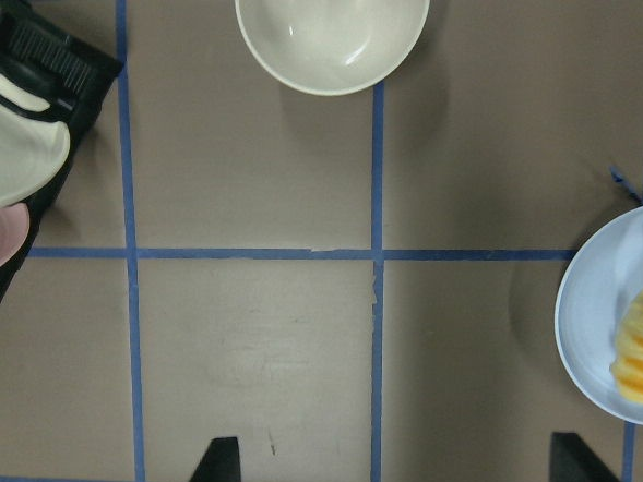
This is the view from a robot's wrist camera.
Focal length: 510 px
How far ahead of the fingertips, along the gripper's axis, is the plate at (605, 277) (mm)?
307
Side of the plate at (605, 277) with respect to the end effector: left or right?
right
